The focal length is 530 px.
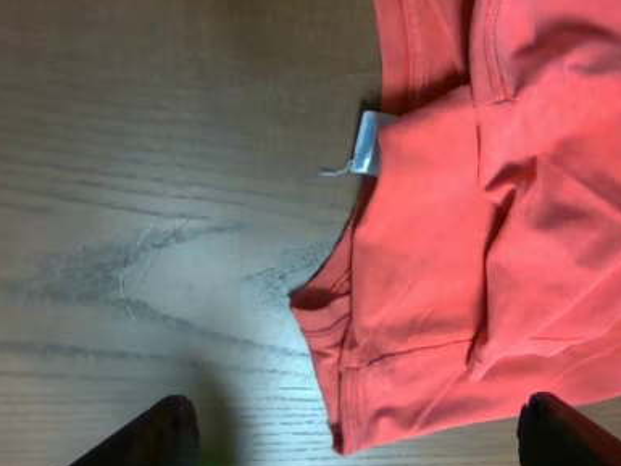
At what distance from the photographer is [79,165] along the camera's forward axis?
10.16 inches

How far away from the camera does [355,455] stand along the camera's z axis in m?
0.33

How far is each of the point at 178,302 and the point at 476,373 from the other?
0.18 metres

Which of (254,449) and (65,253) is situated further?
(254,449)

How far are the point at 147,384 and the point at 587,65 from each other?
0.931 ft

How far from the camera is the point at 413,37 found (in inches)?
10.00

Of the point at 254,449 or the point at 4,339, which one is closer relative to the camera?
the point at 4,339

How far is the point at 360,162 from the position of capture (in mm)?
269

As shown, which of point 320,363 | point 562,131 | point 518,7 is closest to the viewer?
point 518,7

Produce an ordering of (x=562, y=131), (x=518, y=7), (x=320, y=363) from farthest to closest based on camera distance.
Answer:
1. (x=320, y=363)
2. (x=562, y=131)
3. (x=518, y=7)

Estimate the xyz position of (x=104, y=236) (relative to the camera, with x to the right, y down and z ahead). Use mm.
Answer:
(-101, 2, 269)

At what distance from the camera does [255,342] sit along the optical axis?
296 mm

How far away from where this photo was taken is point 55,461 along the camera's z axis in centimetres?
30.4

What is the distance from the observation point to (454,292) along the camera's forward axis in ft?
0.96

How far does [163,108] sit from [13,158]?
72 millimetres

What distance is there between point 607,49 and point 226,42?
186 mm

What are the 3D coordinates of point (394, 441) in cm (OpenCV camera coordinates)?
(5.2, 12.7, 31.6)

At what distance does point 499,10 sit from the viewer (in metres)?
0.24

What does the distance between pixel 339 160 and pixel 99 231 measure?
124 millimetres

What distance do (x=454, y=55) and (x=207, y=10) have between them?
0.12 m

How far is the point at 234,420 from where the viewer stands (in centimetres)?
30.9

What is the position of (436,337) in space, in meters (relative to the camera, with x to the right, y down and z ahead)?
(0.074, 0.061, 0.299)

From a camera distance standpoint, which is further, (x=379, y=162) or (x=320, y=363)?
(x=320, y=363)
